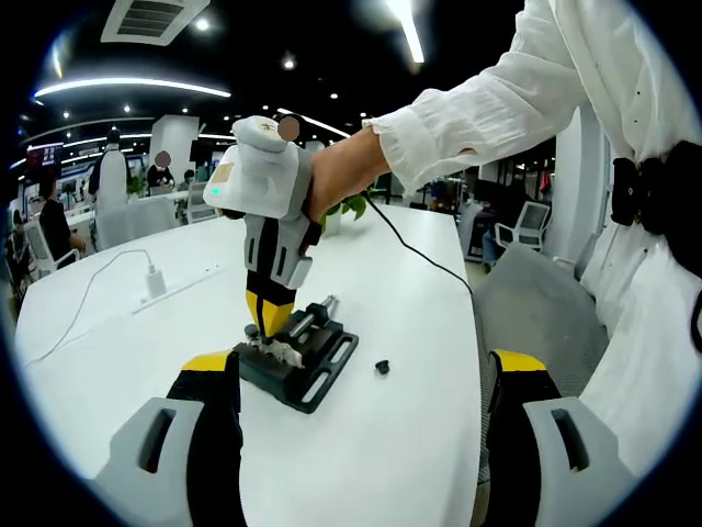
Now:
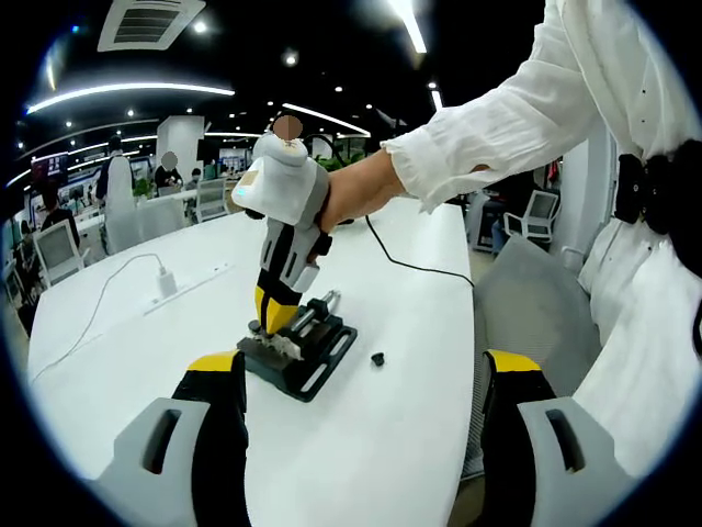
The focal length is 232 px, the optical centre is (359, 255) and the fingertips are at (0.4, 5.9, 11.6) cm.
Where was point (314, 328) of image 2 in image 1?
[313, 334]
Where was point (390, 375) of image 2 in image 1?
[394, 382]
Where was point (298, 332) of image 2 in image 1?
[298, 338]
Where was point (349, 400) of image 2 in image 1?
[351, 408]
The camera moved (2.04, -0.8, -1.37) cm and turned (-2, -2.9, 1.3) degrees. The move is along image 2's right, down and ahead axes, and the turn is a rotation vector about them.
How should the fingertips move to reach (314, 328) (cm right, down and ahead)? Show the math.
Match in image 1: (313, 334)
Lens distortion: small
Corrected for the turn = (313, 334) rotated by (2, 2.9, -1.3) degrees = (327, 325)
Shift in x = 327 - 314 = 13 px
Pixels from centre = 327 - 359 = -32 px
Depth = (focal length · move right - pixels from centre · move ahead) / shift = (232 · 2.04 - (-32) · (-1.37)) / 13 = (473.28 - 43.84) / 13 = 429.44 / 13 = 33.0 cm
Right of the camera ≈ -6.8 cm
Down from the camera ≈ 10.9 cm
From the fingertips = (right, down, depth) - fingertips = (-6.8, 10.9, 33.0) - (0.4, 5.9, 11.6) = (-7.2, 5.0, 21.4) cm
Is that point where the fingertips would close? no
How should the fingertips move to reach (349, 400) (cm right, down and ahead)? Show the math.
Match in image 1: (351, 408)
Lens distortion: too large to triangulate
Estimated depth ≈ 23.5 cm
Right of the camera ≈ -1.2 cm
Down from the camera ≈ 17.0 cm
From the fingertips = (right, down, depth) - fingertips = (-1.2, 17.0, 23.5) - (0.4, 5.9, 11.6) = (-1.6, 11.1, 11.9) cm
Is that point where the fingertips would close? no
